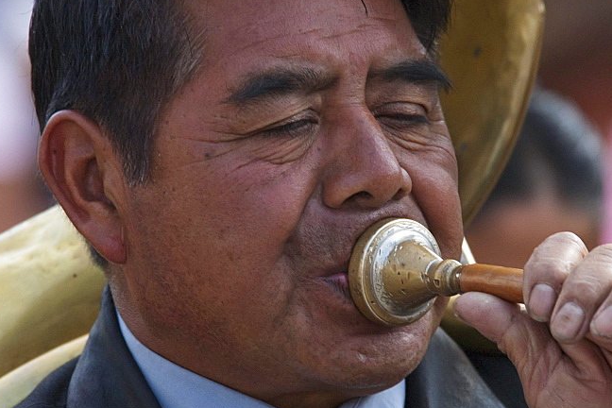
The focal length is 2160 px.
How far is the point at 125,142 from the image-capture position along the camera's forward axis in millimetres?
3108

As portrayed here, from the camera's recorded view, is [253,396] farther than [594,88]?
No

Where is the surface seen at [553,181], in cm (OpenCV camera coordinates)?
(78, -7, 680)

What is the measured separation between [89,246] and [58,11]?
1.45 feet

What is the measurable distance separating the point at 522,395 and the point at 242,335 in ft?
2.74

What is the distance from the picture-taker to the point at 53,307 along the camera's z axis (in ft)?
12.2

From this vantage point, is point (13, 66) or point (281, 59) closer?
point (281, 59)

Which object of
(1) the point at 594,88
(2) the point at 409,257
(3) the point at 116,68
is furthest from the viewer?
(1) the point at 594,88

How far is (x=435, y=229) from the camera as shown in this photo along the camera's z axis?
3031 millimetres

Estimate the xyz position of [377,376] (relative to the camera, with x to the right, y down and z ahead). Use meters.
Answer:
(0.09, 0.23, 2.83)

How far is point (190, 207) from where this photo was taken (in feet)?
9.67

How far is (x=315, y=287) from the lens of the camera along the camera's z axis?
279 centimetres

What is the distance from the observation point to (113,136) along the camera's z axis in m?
3.14

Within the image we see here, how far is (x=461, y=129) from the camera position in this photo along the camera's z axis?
3776mm

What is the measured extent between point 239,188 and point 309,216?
0.12 m

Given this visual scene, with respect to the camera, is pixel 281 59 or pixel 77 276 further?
pixel 77 276

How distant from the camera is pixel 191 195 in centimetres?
295

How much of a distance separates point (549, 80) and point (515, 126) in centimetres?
583

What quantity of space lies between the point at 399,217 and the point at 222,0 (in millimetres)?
401

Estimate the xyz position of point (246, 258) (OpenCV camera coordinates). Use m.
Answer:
(-0.08, 0.07, 2.83)

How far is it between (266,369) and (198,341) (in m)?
0.15

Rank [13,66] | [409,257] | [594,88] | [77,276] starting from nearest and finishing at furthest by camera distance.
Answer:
[409,257] → [77,276] → [13,66] → [594,88]

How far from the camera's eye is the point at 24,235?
3.82 meters
